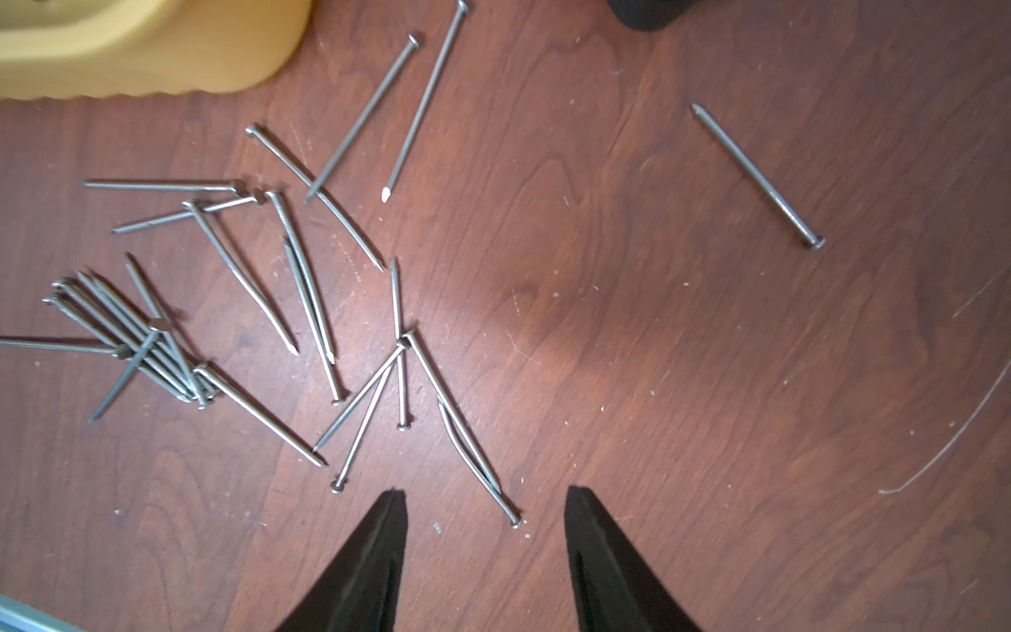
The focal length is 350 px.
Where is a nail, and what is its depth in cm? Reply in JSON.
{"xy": [812, 240], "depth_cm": 14.3}
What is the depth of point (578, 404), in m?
0.17
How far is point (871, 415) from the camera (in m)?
0.16
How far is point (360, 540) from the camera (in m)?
0.07
